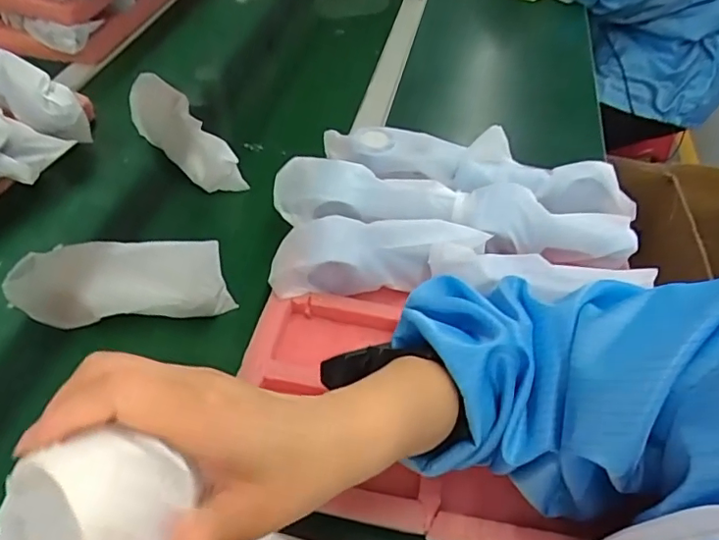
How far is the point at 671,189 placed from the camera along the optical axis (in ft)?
3.79

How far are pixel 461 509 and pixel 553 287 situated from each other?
0.19 m

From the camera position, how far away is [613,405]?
28.5cm

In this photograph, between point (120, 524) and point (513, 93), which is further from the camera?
point (513, 93)

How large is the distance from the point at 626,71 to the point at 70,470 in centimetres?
135.0

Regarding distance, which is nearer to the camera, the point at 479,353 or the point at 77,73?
the point at 479,353

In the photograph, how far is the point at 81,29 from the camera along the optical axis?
764 mm

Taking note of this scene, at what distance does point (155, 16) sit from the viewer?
0.95 m

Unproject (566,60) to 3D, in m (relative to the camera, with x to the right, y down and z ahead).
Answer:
(0.452, -0.457, 1.209)

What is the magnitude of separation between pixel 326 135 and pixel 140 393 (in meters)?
0.46

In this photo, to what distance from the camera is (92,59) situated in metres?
0.81

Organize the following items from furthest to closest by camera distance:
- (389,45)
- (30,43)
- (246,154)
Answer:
(389,45), (30,43), (246,154)

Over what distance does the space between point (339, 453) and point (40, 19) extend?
2.617 ft

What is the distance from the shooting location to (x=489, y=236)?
515 mm

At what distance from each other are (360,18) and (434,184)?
0.75 meters

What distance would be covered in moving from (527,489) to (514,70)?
1014 mm

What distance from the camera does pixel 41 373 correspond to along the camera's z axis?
494mm

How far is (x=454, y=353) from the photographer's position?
338mm

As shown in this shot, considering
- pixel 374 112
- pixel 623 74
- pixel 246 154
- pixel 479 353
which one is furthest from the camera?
pixel 623 74

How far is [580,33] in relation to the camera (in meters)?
1.17

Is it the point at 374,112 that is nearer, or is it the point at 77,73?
the point at 77,73

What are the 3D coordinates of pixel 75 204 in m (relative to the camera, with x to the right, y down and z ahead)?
(-0.352, -0.081, 0.672)

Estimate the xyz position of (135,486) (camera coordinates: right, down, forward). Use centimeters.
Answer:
(-8.2, 7.9, 19.9)
